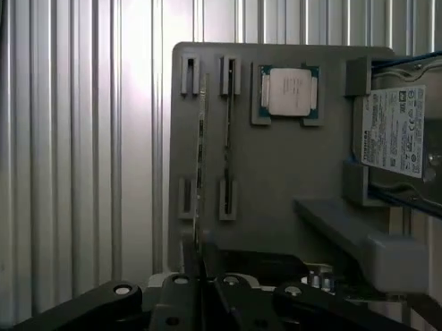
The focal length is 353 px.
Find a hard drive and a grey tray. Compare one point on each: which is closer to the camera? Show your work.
Hard drive: at (396, 136), depth ≈ 25.6 cm
Grey tray: at (278, 188), depth ≈ 32.9 cm
Depths: 25.6 < 32.9
Answer: hard drive
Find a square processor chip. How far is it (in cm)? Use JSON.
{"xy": [289, 92], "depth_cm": 31.4}
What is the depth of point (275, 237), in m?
0.329
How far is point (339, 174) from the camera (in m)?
0.327
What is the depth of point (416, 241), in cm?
19.4
